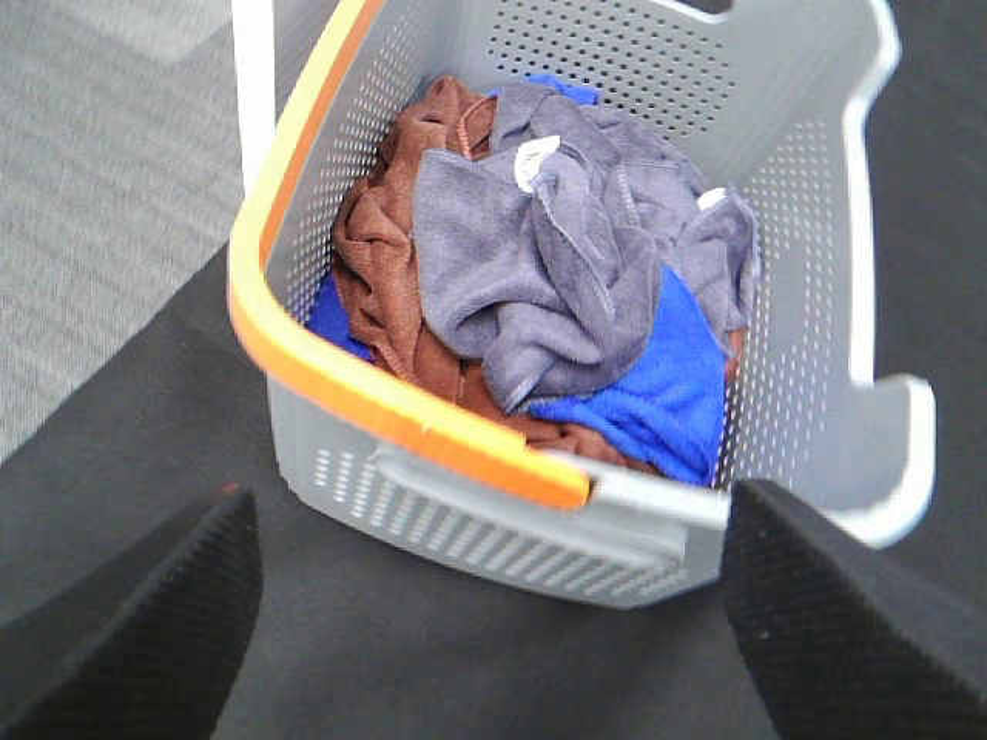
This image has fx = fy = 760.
if the hand moves 40 cm straight ahead, does it still fall short of the brown cloth at column 378, row 262
(yes/no) -> No
if the hand moves 50 cm straight ahead, does it still fall short of the blue cloth at column 663, row 393
(yes/no) -> No
if the hand moves 6.1 cm straight ahead, does it still fall short of the grey perforated basket at column 464, row 511
(yes/no) -> Yes
if the hand moves 7 cm straight ahead, does it still fall short of the orange rim strip at column 357, row 387
(yes/no) -> Yes
if the hand moves 63 cm straight ahead, does it still fall short of the towel at column 540, row 262
(yes/no) -> No
How much lateral travel brings the tool tip in line with the towel at column 540, row 262 (centimeters)? Reply in plain English. -> It's 3.0 cm to the right.
Operator question: is the blue cloth at column 663, row 393 to the gripper's left in this view? (yes/no) -> No
